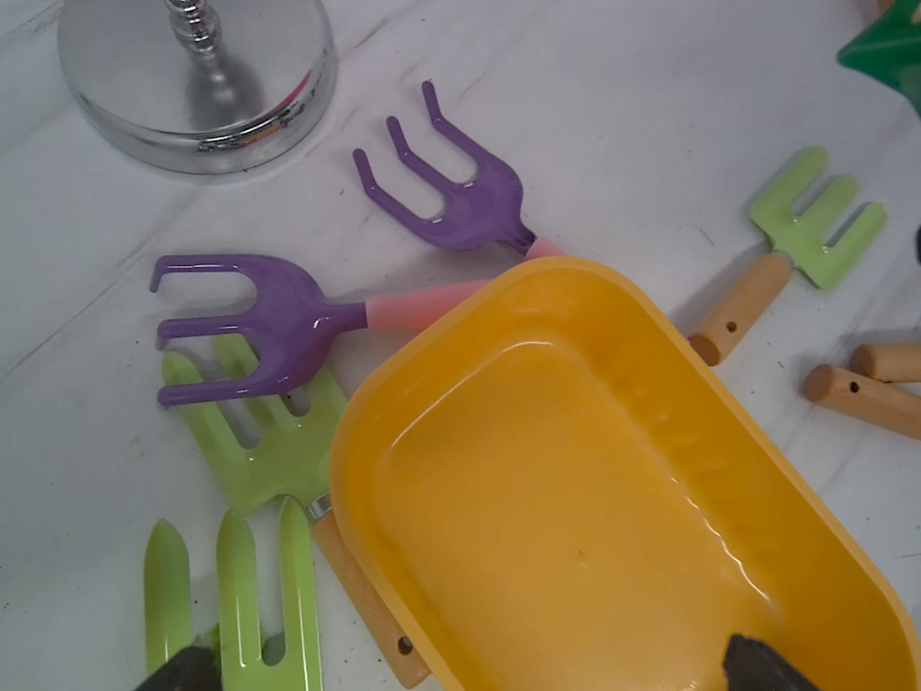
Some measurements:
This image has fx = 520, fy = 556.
How much reach is still needed along the approach axis to get level with the green hand fork at (286, 466) (m)? 0.140
Work out how far left or right the green hand fork at (286, 466) is from the claw. Report lengths in m. Positive means right. -0.081
